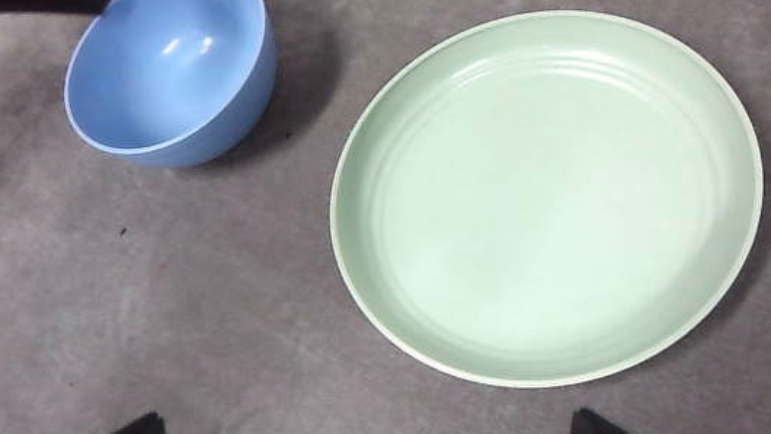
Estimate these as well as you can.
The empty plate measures 19.9 cm across.
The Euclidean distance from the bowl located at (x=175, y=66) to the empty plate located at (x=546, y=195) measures 25.9 cm.
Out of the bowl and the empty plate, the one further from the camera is the bowl.
